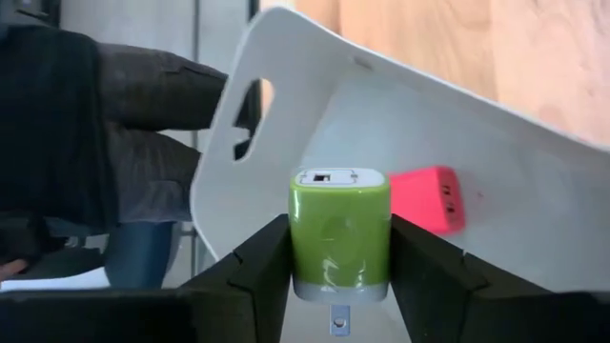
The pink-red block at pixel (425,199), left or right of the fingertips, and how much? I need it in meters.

0.043 m to the right

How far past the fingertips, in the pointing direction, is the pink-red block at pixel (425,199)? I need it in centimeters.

about 2.8 cm

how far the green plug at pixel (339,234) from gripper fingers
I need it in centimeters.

about 2.7 cm

